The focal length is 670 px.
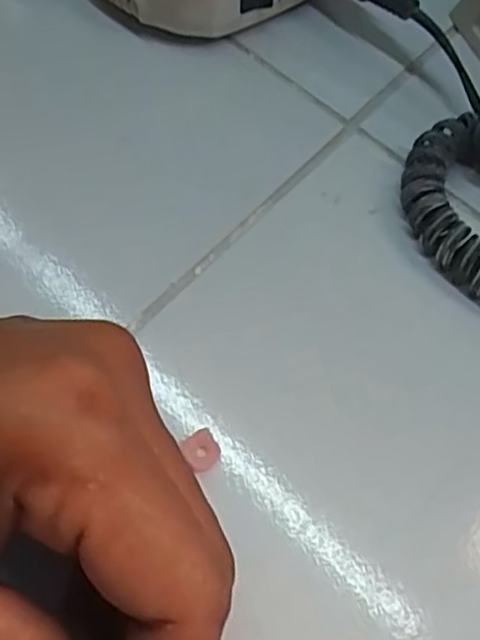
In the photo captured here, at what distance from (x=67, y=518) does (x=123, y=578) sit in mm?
16

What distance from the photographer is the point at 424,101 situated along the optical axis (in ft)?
0.886

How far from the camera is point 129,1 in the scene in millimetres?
256

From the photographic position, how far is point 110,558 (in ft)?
0.445

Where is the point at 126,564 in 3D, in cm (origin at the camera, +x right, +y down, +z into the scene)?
(-2.2, 4.6, 13.6)

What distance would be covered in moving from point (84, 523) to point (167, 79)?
226 mm

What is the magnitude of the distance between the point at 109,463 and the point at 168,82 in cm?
21.9

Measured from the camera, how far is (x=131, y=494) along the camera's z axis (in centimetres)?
13.8

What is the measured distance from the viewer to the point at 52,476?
132mm

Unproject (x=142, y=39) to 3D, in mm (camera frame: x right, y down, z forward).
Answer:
(-41, -117, 271)

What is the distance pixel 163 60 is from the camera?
0.285 metres

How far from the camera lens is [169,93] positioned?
31.5 centimetres

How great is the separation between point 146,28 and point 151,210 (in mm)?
176

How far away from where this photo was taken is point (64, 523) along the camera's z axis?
0.134 metres

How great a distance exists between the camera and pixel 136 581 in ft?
0.451

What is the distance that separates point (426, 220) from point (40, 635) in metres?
0.167

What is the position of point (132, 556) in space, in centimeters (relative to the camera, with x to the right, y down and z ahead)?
(-2.0, 4.5, 13.6)
